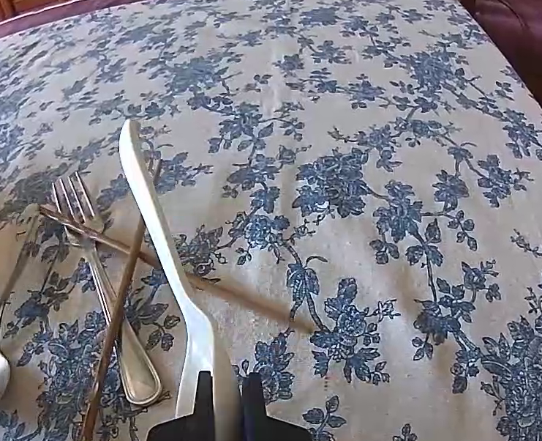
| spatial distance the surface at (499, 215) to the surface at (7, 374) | 30.8 cm |
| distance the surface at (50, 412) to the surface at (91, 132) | 25.4 cm |
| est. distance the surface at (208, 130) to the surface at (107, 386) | 21.3 cm |
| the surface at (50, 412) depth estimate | 19.4 cm |
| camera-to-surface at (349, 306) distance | 22.6 cm |
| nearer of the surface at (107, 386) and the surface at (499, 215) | the surface at (107, 386) |
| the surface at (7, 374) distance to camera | 20.6 cm |
